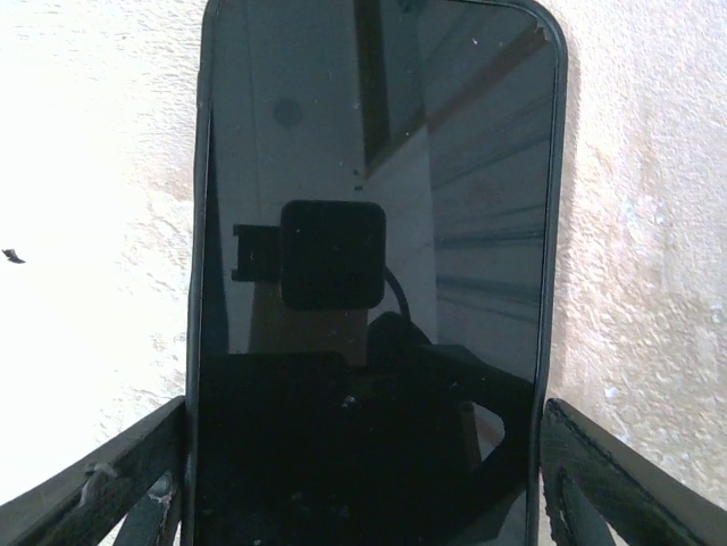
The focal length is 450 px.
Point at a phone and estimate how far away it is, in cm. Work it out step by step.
Position in the image: (379, 137)
Opposite edges: (193, 267), (552, 281)
Apparent span = √((552 - 193)² + (281 - 267)²) = 359 px
Real span ≈ 7.9 cm
Distance = focal length · real span / apparent span = 450 · 7.9 / 359 = 9.9 cm
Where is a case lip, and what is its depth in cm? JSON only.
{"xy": [200, 154], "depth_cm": 9.6}
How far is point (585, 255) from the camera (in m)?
0.103
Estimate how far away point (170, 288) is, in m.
0.097
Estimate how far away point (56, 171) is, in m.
0.095
